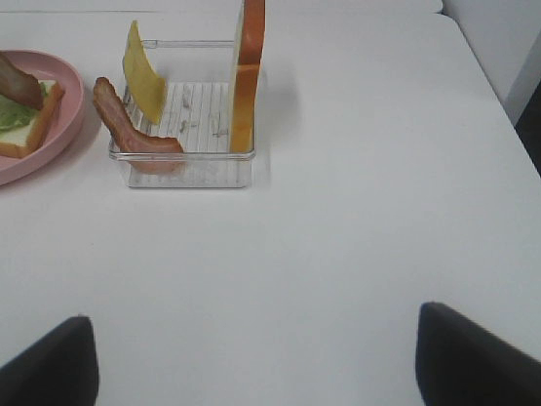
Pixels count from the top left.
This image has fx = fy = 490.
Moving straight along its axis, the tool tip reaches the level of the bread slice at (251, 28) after 335 mm.
